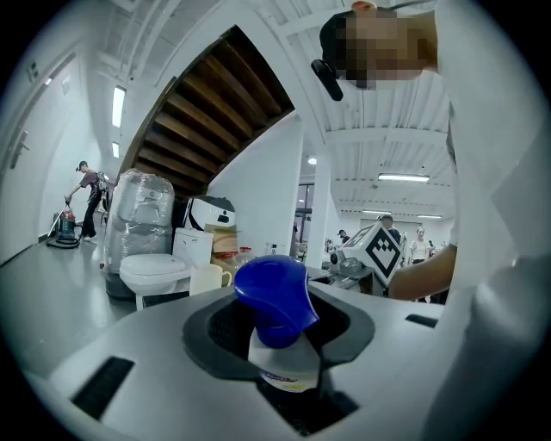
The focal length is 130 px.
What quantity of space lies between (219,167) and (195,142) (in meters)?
0.574

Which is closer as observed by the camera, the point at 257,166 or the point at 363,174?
the point at 257,166

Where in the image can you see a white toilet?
[156,275]

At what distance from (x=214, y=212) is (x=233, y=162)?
111.3 cm

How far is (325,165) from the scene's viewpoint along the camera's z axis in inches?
85.59

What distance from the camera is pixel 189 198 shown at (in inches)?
53.27

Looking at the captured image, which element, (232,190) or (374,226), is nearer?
(374,226)

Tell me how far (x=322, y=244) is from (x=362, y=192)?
3.175 metres

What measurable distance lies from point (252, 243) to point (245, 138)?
1509 mm

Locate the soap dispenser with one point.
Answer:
(277, 337)

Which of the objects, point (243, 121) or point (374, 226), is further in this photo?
point (243, 121)

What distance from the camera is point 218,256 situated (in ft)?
3.650

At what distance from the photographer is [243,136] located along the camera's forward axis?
1680 millimetres

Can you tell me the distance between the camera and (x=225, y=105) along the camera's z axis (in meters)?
1.203

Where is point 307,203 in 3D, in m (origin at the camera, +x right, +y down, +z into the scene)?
(1.337, -0.643, 5.303)

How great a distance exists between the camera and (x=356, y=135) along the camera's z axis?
165.5 cm

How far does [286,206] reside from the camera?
4.647 feet

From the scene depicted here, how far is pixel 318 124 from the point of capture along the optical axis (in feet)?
5.077

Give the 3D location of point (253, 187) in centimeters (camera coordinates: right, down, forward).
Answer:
(-29.5, -42.4, 169.1)
